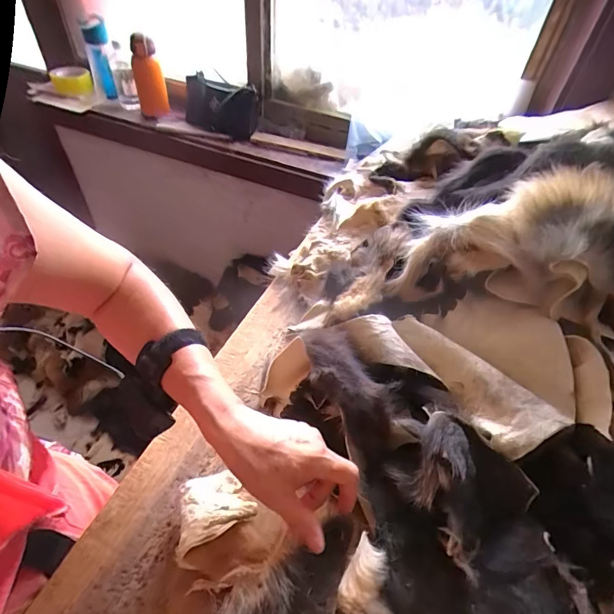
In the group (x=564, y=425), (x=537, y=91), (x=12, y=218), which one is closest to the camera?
(x=12, y=218)

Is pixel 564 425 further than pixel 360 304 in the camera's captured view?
No

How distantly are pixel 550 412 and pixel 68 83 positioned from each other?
1.373 metres

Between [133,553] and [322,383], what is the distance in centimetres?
23.6

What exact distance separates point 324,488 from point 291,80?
1.028 metres

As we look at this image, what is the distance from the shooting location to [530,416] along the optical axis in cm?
34.8

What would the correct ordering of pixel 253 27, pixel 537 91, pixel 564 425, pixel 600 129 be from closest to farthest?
1. pixel 564 425
2. pixel 600 129
3. pixel 537 91
4. pixel 253 27

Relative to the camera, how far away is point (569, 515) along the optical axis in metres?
0.315

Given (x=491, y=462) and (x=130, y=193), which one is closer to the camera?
(x=491, y=462)

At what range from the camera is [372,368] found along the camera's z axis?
1.374ft

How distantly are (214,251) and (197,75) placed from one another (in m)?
0.469

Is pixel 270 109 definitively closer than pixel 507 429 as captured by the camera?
No

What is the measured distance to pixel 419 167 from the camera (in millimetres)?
723

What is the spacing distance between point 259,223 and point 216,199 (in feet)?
0.454

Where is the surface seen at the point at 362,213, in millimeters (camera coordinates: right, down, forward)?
(87, -147, 603)

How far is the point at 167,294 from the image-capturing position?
0.412 meters

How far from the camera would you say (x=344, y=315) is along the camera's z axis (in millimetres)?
480

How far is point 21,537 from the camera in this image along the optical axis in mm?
230

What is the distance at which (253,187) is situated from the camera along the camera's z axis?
1012 millimetres

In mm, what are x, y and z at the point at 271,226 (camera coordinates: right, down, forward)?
(-98, -221, 1059)

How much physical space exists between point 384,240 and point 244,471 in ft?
1.071

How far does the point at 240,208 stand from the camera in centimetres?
106.3

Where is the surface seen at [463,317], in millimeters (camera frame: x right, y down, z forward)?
(179, 12, 440)
